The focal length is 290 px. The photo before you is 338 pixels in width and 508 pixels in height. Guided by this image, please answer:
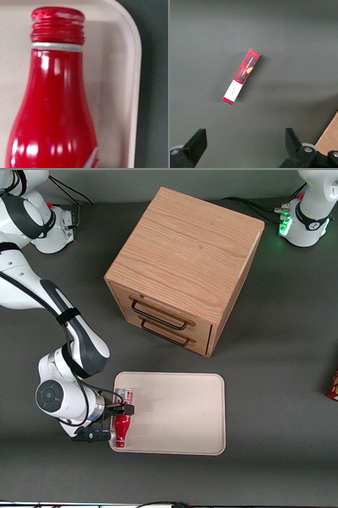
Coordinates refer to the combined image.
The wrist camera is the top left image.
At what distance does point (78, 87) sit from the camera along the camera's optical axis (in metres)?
0.154

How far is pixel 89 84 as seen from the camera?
184mm

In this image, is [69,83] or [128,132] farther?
[128,132]

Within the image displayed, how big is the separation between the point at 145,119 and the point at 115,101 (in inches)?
0.85

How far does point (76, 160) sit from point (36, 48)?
6.1 centimetres

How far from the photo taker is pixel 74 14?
152mm

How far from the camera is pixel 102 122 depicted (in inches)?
7.19

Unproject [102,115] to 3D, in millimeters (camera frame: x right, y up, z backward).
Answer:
(12, -20, -183)

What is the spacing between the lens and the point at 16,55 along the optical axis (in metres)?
0.193

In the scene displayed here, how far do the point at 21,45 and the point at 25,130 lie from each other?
0.067 m

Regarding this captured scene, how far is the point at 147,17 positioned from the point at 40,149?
0.100 meters

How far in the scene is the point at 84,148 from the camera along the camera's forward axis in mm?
147

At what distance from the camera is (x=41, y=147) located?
0.463 feet

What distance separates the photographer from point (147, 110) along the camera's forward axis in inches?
7.07

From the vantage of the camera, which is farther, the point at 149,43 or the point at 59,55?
the point at 149,43

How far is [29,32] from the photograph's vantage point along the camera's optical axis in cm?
19.1

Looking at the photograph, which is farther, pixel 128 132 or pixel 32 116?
pixel 128 132

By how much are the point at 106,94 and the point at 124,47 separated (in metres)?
0.030

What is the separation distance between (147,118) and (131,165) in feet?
0.099

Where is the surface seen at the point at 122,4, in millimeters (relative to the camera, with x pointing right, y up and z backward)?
(23, 47, -182)

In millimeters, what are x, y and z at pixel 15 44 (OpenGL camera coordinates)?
(-45, 26, -193)
